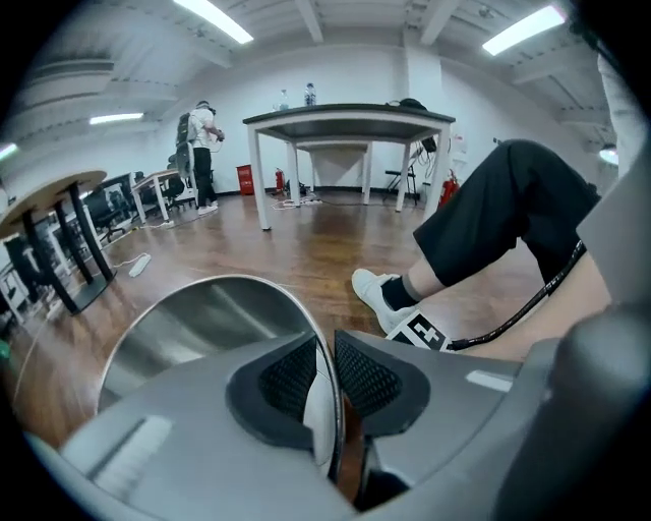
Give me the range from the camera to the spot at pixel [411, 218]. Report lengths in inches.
51.6 in

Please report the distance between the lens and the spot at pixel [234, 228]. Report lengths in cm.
115.2 cm

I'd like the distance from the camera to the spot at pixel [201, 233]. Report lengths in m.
1.111 m

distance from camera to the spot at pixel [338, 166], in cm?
238.0 cm

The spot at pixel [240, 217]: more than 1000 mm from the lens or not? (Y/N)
Y

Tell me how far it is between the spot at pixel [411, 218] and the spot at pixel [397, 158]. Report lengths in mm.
1589 mm

